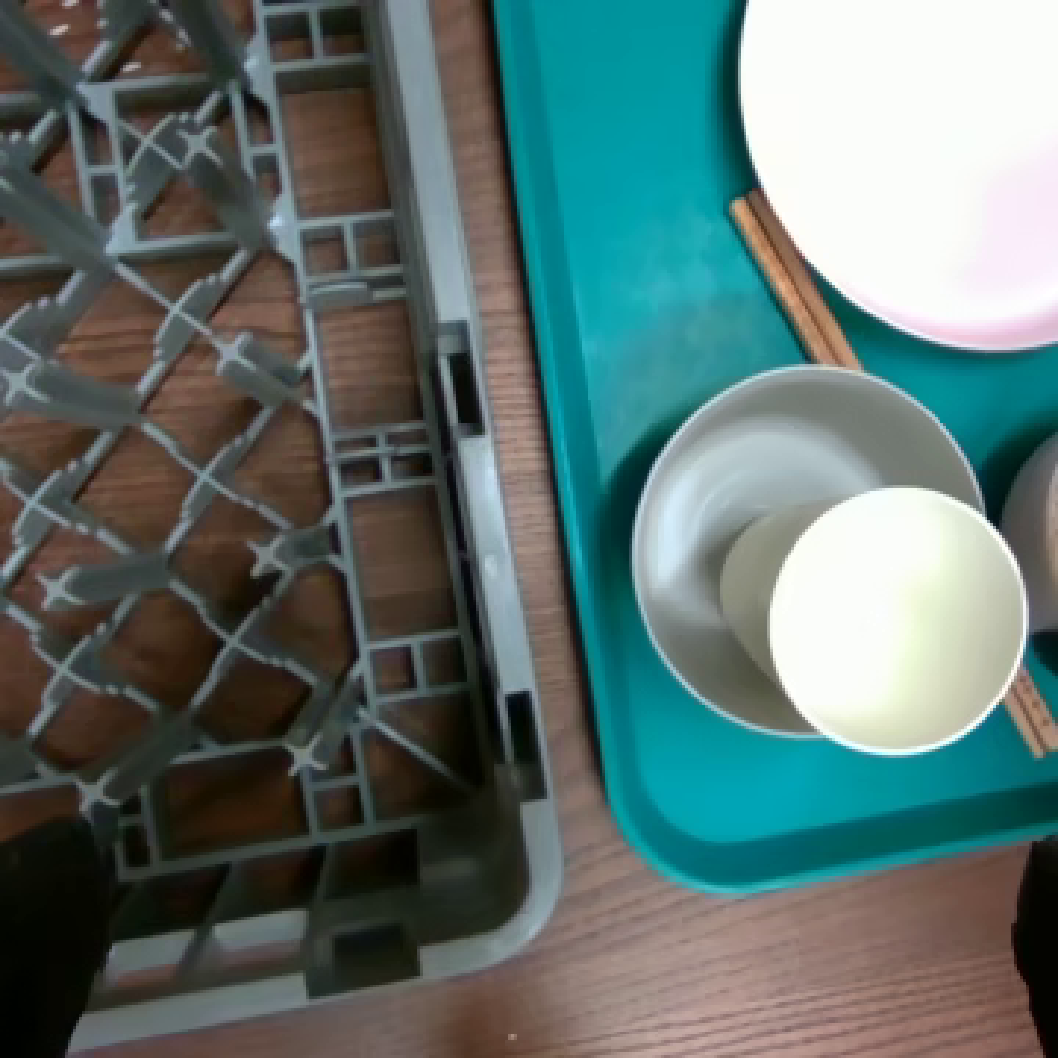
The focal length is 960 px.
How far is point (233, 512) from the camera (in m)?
0.33
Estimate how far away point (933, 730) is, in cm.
27.2
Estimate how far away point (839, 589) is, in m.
0.27
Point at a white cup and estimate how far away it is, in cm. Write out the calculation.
Pixel: (874, 601)
Opposite edges: (850, 501), (907, 754)
Size in pixels = √((907 − 850)² + (754 − 501)²) = 259 px
Real size ≈ 7.4 cm
Depth = focal length × real size ÷ size in pixels = 960 × 7.4 ÷ 259 = 27.4 cm
